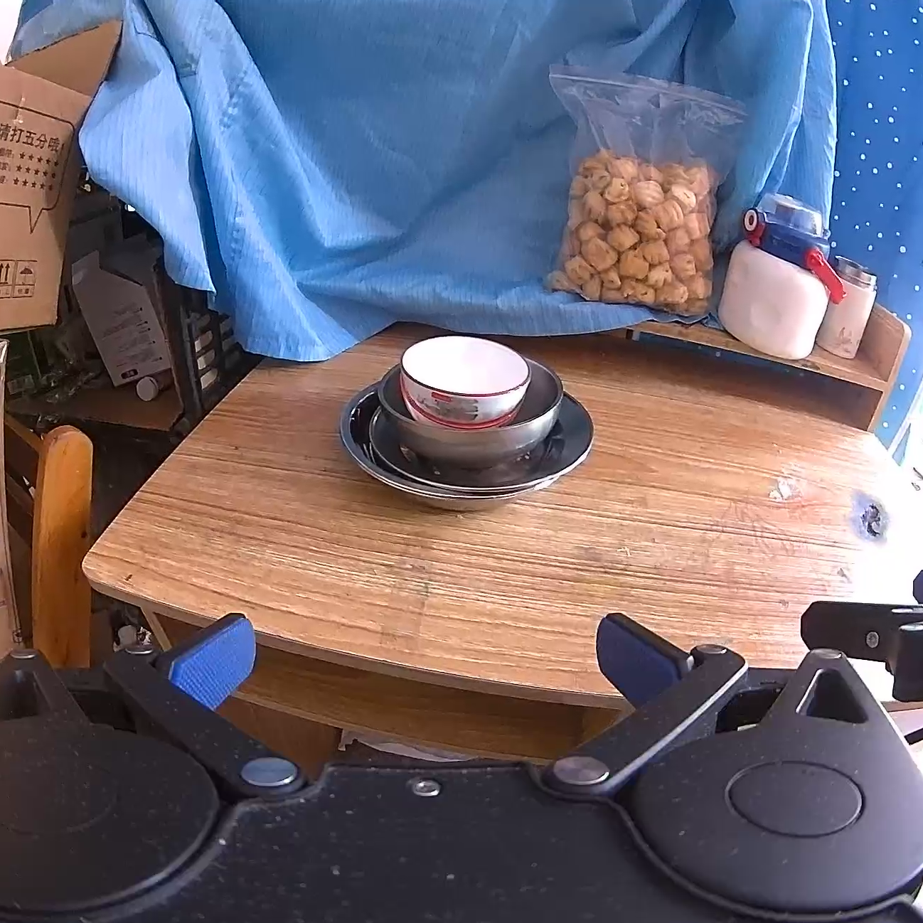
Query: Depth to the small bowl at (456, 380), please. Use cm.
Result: 33.6 centimeters
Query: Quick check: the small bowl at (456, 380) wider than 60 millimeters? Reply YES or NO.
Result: YES
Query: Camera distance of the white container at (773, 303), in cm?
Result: 39.9 centimeters
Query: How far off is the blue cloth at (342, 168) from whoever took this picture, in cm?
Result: 44.7 centimeters
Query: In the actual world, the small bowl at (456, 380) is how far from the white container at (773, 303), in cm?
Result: 32.9 centimeters
